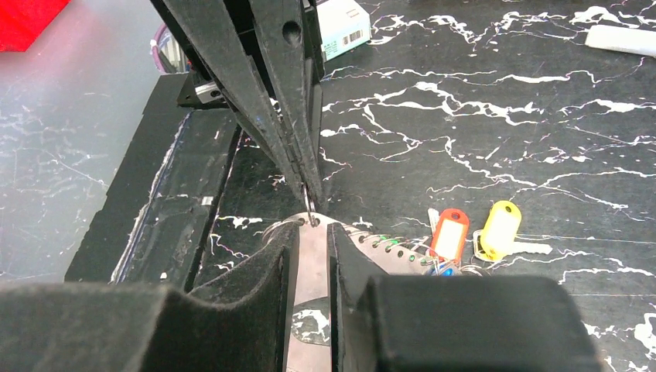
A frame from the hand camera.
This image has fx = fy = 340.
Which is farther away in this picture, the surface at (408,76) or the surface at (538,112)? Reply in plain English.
That would be the surface at (408,76).
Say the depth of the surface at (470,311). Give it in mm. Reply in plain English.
Approximately 32 millimetres.
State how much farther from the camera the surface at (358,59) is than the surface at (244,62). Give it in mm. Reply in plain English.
It's 229 millimetres deeper.
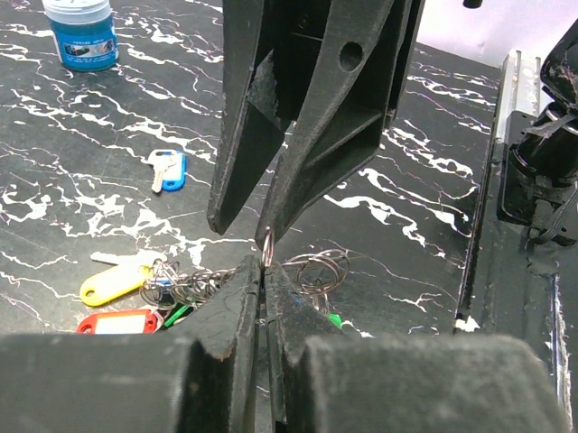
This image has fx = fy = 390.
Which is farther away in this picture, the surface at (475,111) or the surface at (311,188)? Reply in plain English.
That would be the surface at (475,111).
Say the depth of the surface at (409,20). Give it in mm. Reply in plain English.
Approximately 149 millimetres.
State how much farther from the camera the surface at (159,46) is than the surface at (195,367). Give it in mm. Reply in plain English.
It's 441 millimetres deeper.
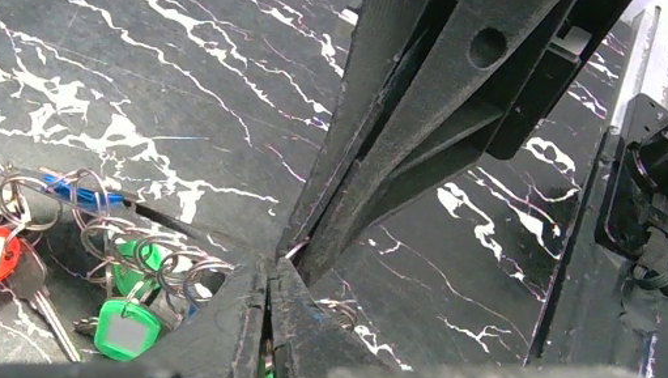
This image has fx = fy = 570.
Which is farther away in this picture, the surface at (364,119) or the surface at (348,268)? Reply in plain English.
That would be the surface at (348,268).
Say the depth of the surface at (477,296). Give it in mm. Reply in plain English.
Approximately 322 millimetres.
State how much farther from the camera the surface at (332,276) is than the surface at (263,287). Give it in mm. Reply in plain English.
It's 165 millimetres deeper.
